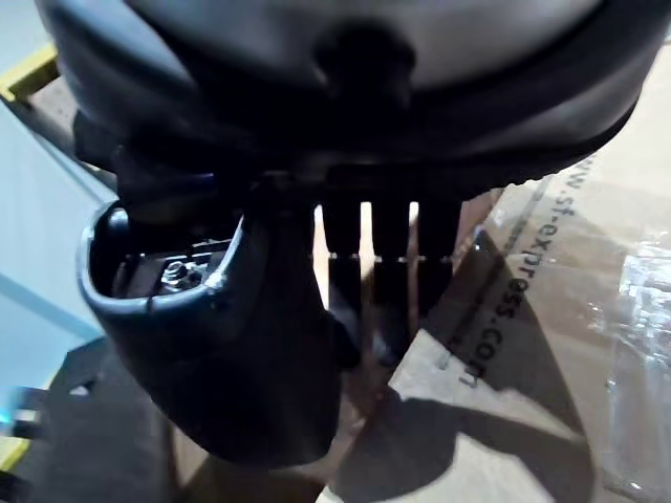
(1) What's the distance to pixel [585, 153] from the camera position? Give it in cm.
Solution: Looks like 6.4 cm.
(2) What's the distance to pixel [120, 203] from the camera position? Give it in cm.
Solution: Looks like 6.5 cm.
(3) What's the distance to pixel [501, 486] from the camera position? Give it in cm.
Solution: Looks like 8.2 cm.
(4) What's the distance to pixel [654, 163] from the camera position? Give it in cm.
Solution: Looks like 11.1 cm.
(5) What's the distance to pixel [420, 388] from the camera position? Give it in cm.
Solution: Looks like 10.4 cm.
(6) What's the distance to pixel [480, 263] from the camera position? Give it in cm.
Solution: Looks like 12.0 cm.
